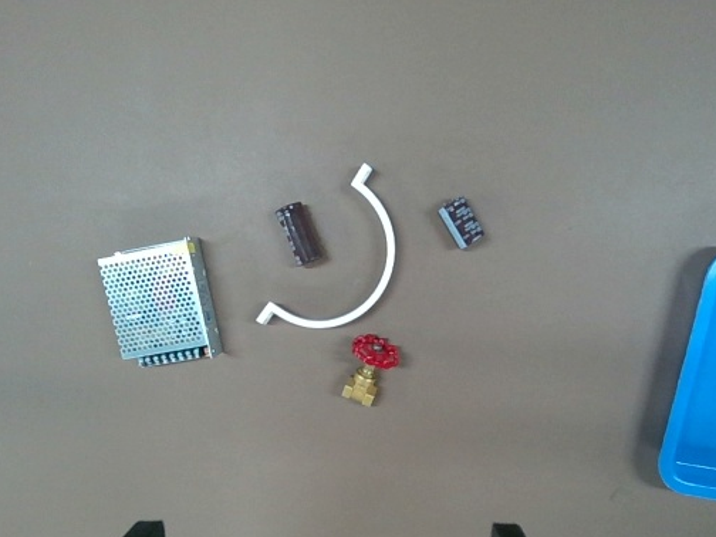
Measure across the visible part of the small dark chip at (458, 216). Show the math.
Real span: about 4.9 cm
Edge pixels: (449, 201), (474, 244)
Apparent span = sqrt((474 - 449)^2 + (244 - 201)^2) = 50 px
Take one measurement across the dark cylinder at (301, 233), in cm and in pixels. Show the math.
Real span: about 6.5 cm
Edge pixels: (289, 205), (314, 264)
Apparent span = sqrt((314 - 289)^2 + (264 - 205)^2) = 64 px
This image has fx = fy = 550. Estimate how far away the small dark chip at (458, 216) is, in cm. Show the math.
Distance from the camera = focal length * real span / apparent span = 550 * 4.9 / 50 = 53.9 cm
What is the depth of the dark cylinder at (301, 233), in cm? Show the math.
Distance from the camera = focal length * real span / apparent span = 550 * 6.5 / 64 = 55.9 cm
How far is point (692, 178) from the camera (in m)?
0.55
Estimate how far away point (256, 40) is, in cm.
55.7
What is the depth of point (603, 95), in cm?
54.4
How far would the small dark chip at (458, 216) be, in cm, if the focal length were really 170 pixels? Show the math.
Distance from the camera = focal length * real span / apparent span = 170 * 4.9 / 50 = 16.7 cm
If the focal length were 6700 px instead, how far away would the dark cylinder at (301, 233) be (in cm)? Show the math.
Distance from the camera = focal length * real span / apparent span = 6700 * 6.5 / 64 = 680.5 cm
